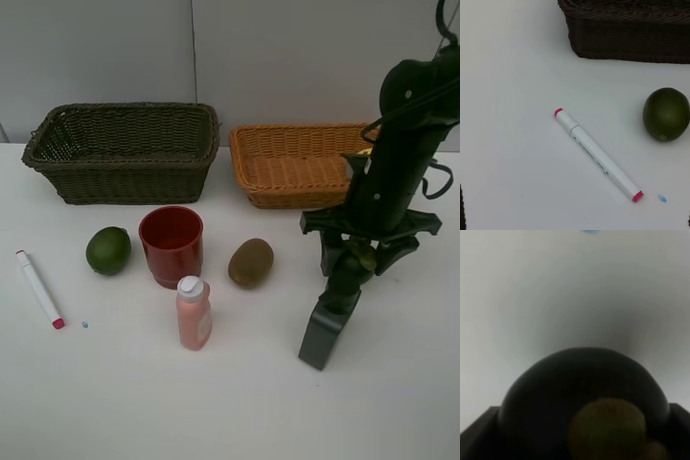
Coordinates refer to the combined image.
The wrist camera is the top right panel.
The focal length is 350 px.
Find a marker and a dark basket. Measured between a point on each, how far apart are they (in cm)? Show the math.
Marker: pixel (597, 155), depth ≈ 44.2 cm
Dark basket: pixel (646, 17), depth ≈ 45.9 cm
Difference across the image ≈ 18.8 cm
Depth difference = 45.9 − 44.2 = 1.7 cm
Distance = √(difference across the image² + depth difference²) = √(18.8² + 1.7²) = 18.9 cm
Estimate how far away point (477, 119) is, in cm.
46.9
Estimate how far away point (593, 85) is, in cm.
53.5
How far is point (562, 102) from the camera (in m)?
0.506
